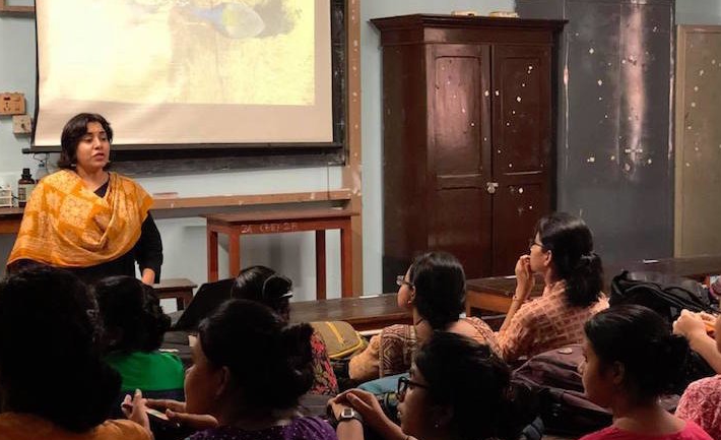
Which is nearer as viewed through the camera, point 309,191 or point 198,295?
point 198,295

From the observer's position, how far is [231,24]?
19.5ft

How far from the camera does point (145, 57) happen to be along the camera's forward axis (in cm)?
567

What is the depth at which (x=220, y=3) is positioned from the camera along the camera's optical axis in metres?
5.89

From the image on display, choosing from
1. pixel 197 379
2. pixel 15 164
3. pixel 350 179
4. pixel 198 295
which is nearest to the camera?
pixel 197 379

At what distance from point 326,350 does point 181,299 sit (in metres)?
2.49

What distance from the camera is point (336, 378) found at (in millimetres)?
2970

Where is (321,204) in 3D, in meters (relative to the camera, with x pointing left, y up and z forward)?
(0.24, 0.09, 6.47)

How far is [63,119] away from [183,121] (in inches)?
27.3

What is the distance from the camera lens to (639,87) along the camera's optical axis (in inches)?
276

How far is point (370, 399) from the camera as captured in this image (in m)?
2.19

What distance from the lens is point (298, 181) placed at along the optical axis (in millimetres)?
6336

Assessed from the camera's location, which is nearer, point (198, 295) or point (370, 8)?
point (198, 295)

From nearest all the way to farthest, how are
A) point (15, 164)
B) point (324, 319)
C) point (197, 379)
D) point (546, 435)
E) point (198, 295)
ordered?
point (197, 379) → point (546, 435) → point (198, 295) → point (324, 319) → point (15, 164)

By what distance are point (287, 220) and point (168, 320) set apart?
3289 mm

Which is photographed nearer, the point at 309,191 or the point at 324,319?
the point at 324,319

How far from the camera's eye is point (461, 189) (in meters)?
6.42

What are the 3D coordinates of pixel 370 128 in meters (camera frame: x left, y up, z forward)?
(-0.06, 0.56, 6.61)

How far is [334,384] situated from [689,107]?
17.8 feet

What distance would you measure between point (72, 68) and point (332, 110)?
1.59 m

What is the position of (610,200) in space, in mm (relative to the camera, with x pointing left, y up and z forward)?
(-1629, 126, 6996)

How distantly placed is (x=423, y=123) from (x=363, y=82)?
1.69 feet

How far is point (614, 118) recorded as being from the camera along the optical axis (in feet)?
22.8
